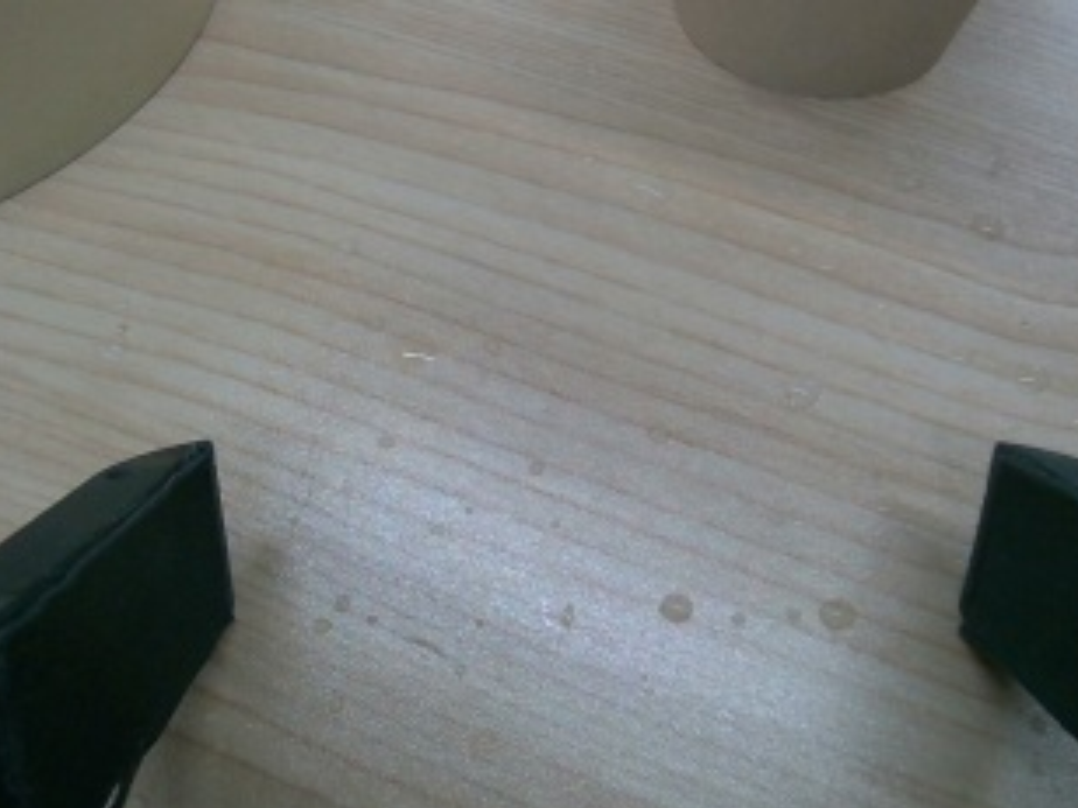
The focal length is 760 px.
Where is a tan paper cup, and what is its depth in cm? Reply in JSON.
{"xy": [813, 47], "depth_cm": 12.9}
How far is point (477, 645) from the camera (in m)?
0.097
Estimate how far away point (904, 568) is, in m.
0.101
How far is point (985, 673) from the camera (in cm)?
9.5
